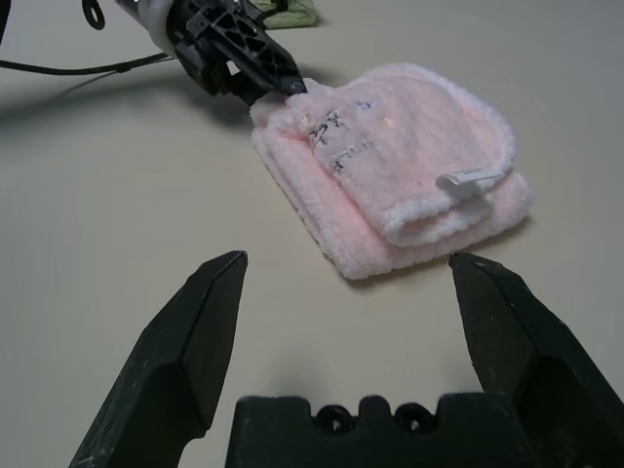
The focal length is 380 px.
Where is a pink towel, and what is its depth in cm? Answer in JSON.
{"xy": [369, 156], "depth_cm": 21.7}
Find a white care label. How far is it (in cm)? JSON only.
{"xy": [466, 175], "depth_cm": 20.4}
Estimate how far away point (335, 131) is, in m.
0.228
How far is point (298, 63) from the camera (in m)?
0.389
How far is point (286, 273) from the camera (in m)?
0.197
